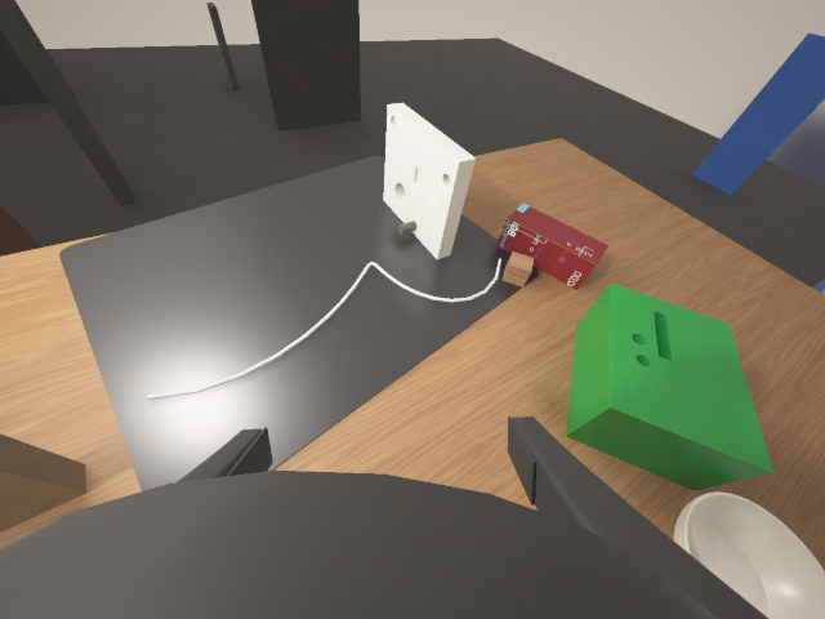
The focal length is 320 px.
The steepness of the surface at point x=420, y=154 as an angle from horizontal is 90°.
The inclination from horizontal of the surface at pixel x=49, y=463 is 90°.
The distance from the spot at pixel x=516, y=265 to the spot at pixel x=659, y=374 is 20.3 cm.
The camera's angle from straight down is 39°.
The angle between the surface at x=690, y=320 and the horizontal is 0°.
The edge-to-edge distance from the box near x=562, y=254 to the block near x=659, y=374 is 6.0 cm.
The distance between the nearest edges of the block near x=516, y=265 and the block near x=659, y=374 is 8.3 cm.
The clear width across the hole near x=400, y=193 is 3.1 cm.
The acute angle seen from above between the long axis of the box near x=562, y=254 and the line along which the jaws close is 41°.
